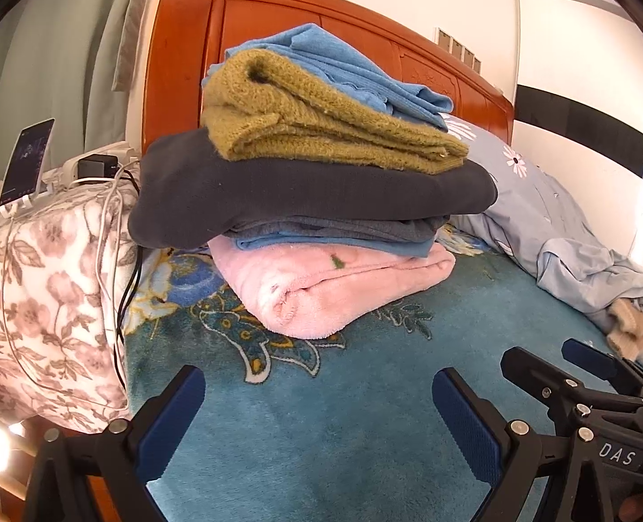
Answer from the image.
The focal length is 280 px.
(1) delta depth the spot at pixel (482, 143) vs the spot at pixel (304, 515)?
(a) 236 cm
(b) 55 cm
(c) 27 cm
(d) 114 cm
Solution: b
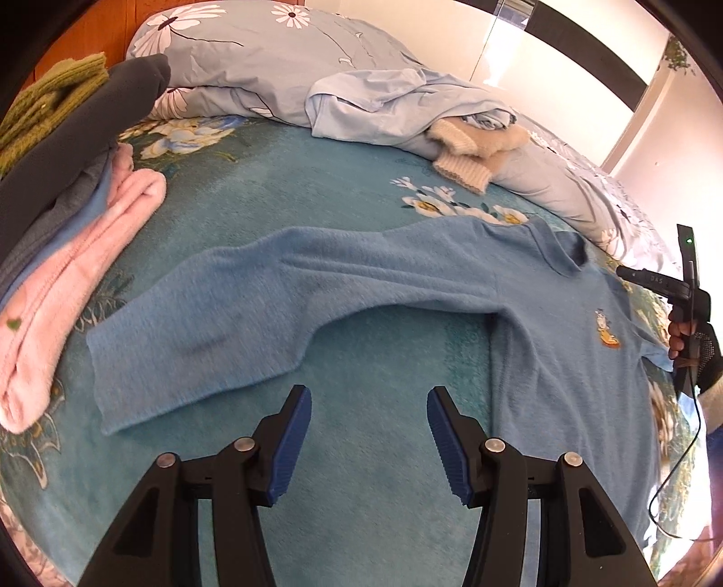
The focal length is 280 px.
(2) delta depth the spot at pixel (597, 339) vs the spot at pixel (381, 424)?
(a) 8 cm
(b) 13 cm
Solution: a
